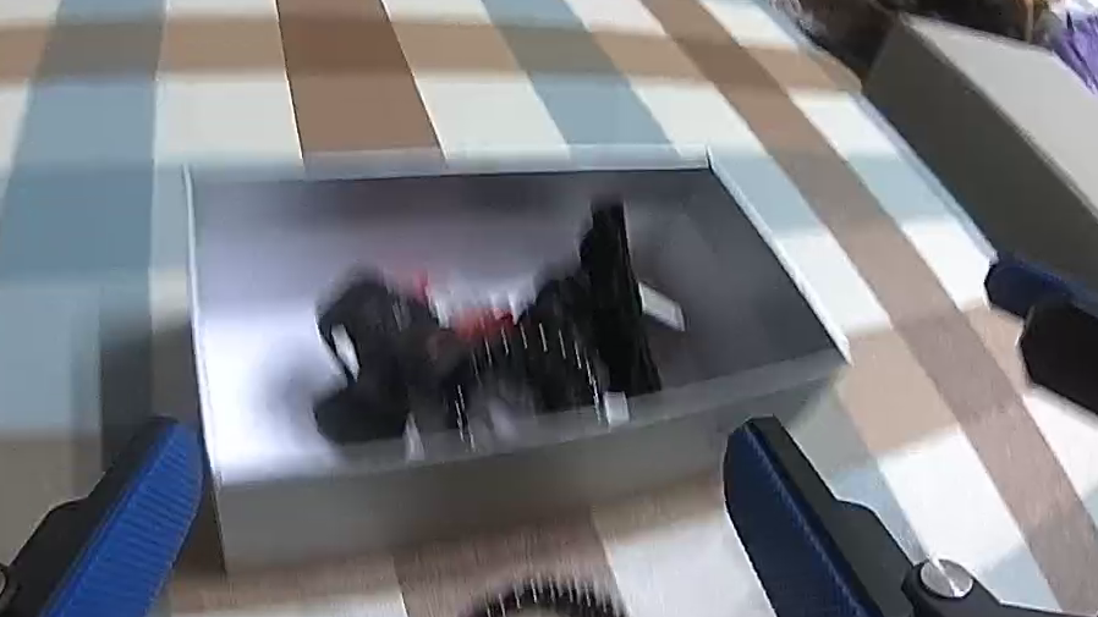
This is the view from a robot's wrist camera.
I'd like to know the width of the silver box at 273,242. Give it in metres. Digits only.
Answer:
0.108
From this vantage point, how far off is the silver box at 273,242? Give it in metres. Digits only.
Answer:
0.229
